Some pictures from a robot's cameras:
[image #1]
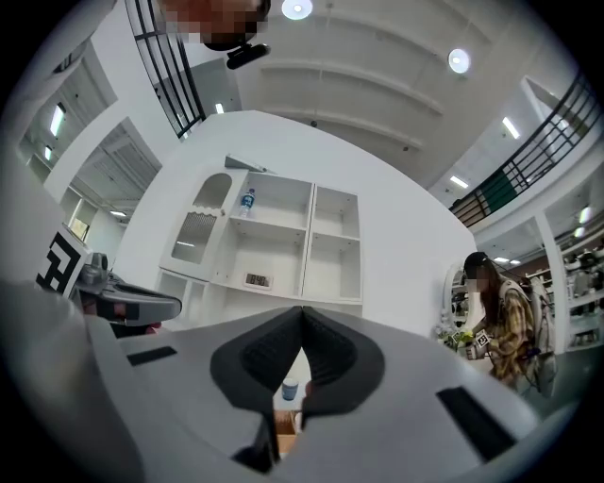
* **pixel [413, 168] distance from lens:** 3.79 m
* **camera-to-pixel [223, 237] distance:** 0.61 m
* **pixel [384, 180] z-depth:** 1.26 m
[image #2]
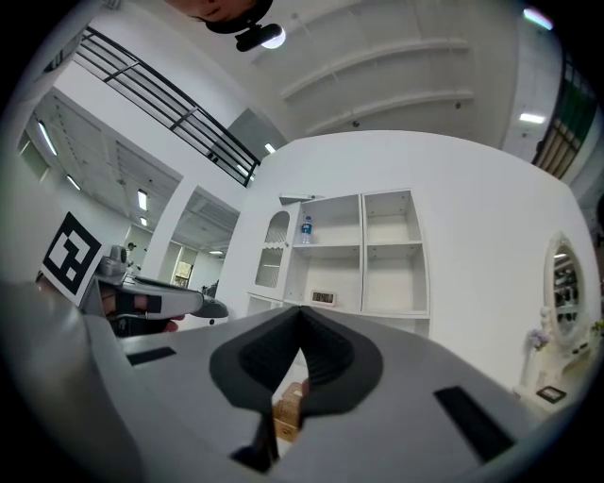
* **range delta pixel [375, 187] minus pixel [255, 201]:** -0.96 m
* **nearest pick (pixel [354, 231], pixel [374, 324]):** pixel [374, 324]
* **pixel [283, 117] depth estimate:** 3.10 m
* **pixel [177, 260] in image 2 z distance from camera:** 5.26 m
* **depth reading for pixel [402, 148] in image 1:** 3.74 m
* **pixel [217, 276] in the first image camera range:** 0.59 m
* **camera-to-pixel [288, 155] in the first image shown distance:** 1.25 m
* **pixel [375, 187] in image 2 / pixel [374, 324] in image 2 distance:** 1.16 m
